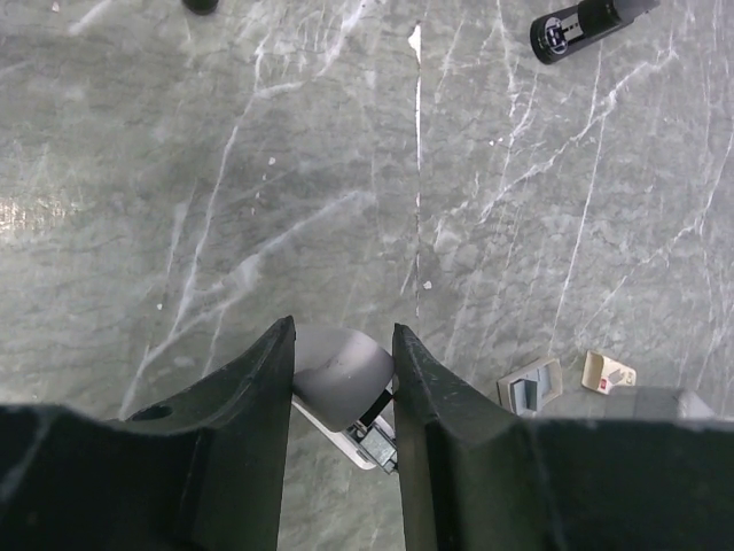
**distance from the spot at pixel [639, 86] to the spot at pixel [486, 315]?
A) 14 cm B) 31 cm**
B

**What distance is the spot at pixel [709, 24] from the camera at?
A) 12 cm B) 26 cm C) 53 cm D) 108 cm**
C

**Check whether the distance from the camera to the spot at pixel [639, 86] is below 20 cm.
A) No B) Yes**
A

**How do the spot at pixel [377, 184] and the spot at pixel [486, 315] compare, which is closer to the camera?
A) the spot at pixel [377, 184] B) the spot at pixel [486, 315]**
A

**What's the camera-distance offset of the spot at pixel [398, 490] beyond the spot at pixel [98, 43]?
A) 2 cm B) 9 cm C) 4 cm**
B

**Give me the depth of the spot at pixel [467, 153].
A) 111 cm B) 48 cm C) 73 cm D) 32 cm**
D

